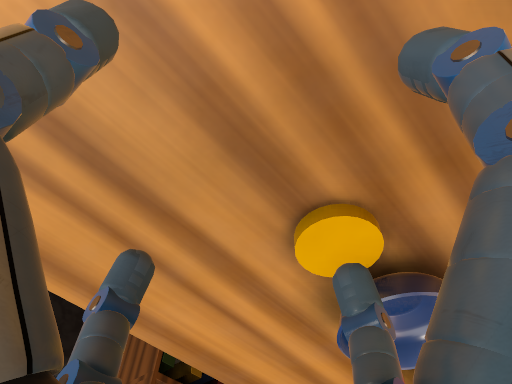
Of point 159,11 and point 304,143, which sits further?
point 304,143

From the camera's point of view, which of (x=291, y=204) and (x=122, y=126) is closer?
(x=122, y=126)

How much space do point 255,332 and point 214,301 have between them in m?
0.062

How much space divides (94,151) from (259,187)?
0.112m

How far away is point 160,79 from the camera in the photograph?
20.7 centimetres

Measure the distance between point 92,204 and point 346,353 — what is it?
236 millimetres

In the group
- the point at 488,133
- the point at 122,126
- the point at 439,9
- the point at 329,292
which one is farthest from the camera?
the point at 329,292

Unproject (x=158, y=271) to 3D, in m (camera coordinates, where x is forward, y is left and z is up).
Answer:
(0.310, 0.083, -0.068)

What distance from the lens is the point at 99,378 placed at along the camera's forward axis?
122mm

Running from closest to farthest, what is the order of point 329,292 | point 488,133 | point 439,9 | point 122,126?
1. point 488,133
2. point 439,9
3. point 122,126
4. point 329,292

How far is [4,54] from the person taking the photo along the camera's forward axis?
0.218 ft

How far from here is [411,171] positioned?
0.241m

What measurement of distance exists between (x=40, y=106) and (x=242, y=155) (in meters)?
0.168

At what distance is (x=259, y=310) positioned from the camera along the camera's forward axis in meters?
0.340

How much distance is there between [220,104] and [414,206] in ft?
0.505

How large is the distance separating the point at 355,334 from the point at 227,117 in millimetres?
139

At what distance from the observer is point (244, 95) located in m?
0.212

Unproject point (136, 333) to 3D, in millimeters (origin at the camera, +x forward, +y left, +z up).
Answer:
(370, 122, -144)

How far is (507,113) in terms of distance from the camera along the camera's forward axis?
64 millimetres

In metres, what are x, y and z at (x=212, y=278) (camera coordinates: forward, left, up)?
(0.314, 0.038, -0.075)

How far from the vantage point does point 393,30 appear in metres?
0.188

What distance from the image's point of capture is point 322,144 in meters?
0.230

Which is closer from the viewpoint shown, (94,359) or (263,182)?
(94,359)
